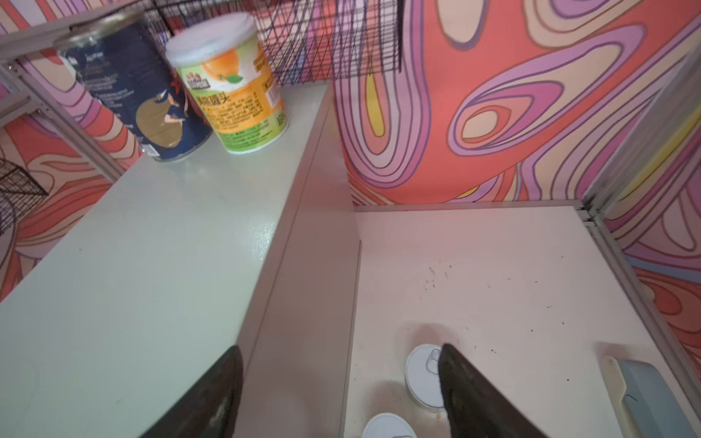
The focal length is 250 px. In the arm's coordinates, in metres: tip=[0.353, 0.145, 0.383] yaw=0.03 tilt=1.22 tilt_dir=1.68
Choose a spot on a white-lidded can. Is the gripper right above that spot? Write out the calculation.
White-lidded can: at (422, 379)
Spot straight below the gripper: (382, 428)
Gap right in the picture: about 0.062 m
Gap up in the picture: about 0.049 m
Picture right, in the arm's axes = (cos(yaw), sin(yaw)) = (cos(0.03), sin(0.03)) = (1.000, 0.030)
Picture up, in the arm's axes = (-sin(yaw), cos(yaw)) = (-0.030, 1.000)
Move = gap right * picture right + gap up * picture up = 0.062 * (1.000, 0.030) + 0.049 * (-0.030, 1.000) = (0.061, 0.051) m
New position = tip + move = (0.353, 0.145) + (0.061, 0.051) = (0.414, 0.196) m
Distance to move = sqrt(0.061^2 + 0.051^2) = 0.080 m
Lined up (within 0.02 m)? 0.080 >= 0.02, so no
